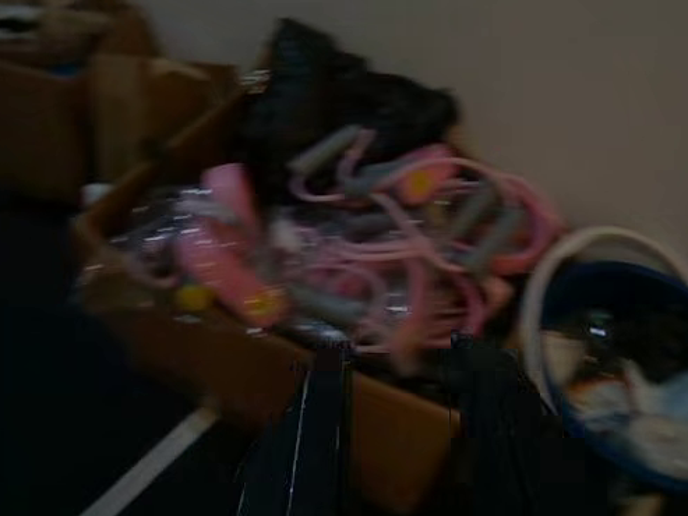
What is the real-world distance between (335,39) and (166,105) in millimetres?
291

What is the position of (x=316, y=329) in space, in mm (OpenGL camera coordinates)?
(-30, -78, -614)

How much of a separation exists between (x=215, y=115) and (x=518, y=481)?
2.626 feet

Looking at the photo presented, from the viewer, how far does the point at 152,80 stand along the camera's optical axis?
35.66 inches

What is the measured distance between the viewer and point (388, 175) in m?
0.663

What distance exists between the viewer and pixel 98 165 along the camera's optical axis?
100.2 cm

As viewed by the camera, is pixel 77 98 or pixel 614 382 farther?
pixel 77 98

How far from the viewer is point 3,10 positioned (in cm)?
91.6

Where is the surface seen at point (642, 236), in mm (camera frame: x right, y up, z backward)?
(392, 28, -737)

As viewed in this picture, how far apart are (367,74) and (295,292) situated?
1.177ft

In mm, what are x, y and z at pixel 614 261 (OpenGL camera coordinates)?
(350, -5, -727)

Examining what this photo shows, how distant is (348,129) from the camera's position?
753 millimetres

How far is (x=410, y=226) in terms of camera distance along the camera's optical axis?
0.645 meters

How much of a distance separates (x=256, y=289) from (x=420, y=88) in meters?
0.399

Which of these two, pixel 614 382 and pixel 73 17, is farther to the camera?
pixel 73 17

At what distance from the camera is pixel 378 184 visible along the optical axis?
65.2cm

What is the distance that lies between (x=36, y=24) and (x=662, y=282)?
0.993m

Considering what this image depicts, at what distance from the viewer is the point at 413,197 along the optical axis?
25.12 inches

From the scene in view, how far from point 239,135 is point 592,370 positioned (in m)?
0.566

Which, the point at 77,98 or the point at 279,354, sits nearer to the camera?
the point at 279,354

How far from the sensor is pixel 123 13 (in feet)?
3.341
